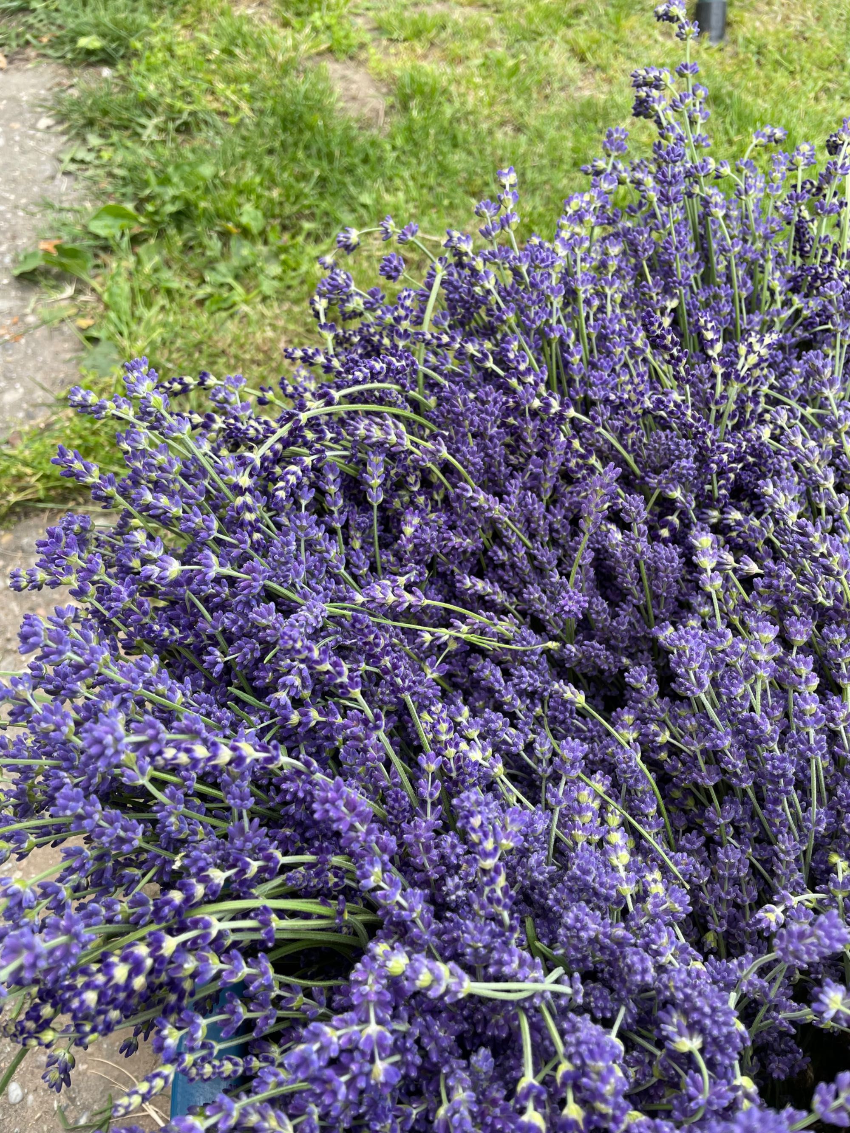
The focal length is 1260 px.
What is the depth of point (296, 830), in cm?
81.1
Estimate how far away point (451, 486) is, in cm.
96.6
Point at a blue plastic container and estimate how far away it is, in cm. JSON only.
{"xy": [212, 1084], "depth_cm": 77.3}
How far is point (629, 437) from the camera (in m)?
0.968
